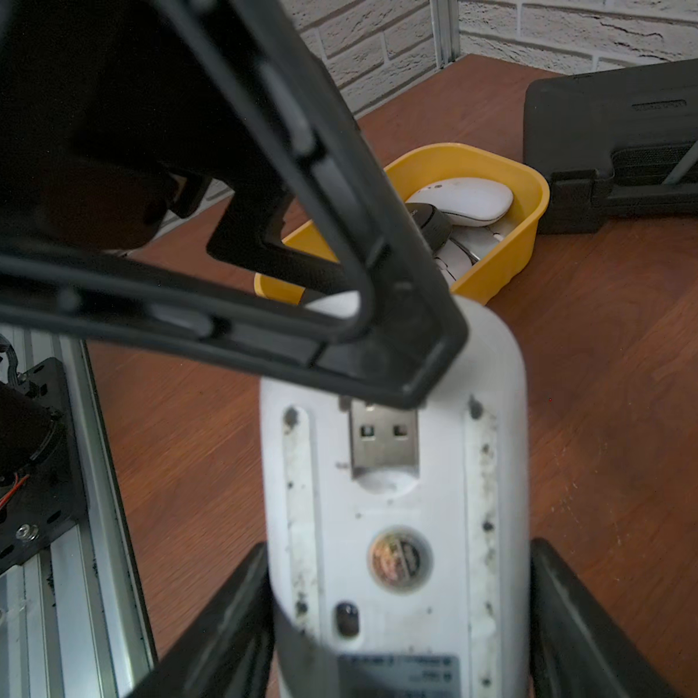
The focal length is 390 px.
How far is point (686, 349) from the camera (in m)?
0.287
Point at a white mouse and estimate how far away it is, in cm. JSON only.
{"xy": [474, 199], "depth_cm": 35.6}
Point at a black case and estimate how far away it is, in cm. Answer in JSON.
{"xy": [609, 127], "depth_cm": 36.3}
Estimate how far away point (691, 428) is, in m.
0.255
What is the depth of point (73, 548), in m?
0.288
